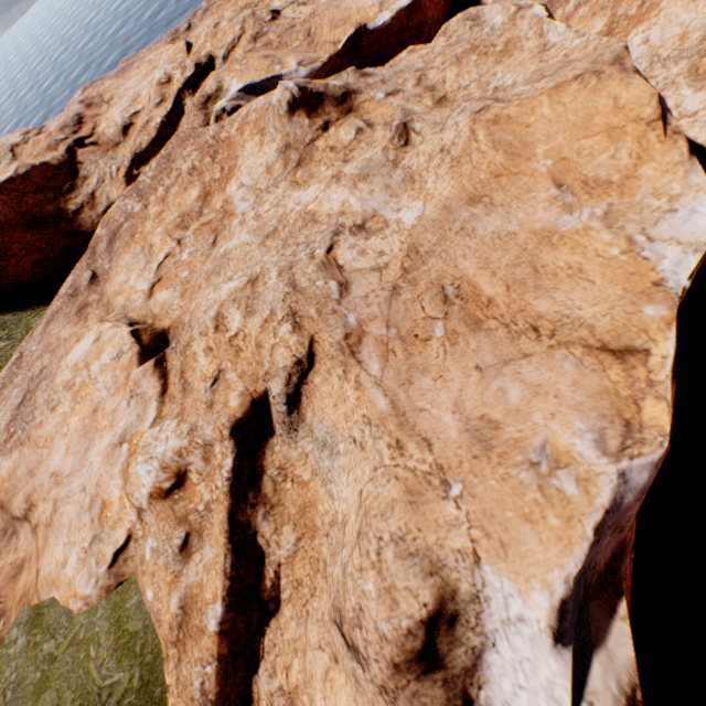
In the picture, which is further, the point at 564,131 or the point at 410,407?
the point at 564,131

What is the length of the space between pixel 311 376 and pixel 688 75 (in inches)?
1126

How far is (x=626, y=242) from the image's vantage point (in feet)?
40.2

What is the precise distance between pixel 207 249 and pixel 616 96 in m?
22.1

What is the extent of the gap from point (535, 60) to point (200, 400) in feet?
78.0

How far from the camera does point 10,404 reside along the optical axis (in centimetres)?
2134

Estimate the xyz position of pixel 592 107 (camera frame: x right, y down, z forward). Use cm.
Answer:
(947, -969, 1393)

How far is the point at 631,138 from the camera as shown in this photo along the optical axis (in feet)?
42.7

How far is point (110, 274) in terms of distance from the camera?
998 inches

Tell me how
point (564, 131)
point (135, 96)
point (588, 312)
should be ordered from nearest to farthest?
point (588, 312)
point (564, 131)
point (135, 96)

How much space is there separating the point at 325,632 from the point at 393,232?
51.1 feet

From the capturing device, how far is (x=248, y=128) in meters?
26.5

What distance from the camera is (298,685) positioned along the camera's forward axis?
38.3 feet

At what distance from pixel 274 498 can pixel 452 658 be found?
763 centimetres

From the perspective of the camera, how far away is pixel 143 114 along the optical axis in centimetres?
3822

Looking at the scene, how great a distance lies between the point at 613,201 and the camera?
12.8m

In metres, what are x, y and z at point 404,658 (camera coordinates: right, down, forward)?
(1.31, 7.77, 8.99)

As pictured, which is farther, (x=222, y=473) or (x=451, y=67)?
(x=451, y=67)

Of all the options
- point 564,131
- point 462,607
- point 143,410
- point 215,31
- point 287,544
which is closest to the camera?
point 462,607

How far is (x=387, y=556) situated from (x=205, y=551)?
7.69m

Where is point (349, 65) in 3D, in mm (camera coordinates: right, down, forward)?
(-341, -25389, 31188)

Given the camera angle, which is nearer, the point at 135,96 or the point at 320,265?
the point at 320,265

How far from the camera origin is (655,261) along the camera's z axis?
11586 mm
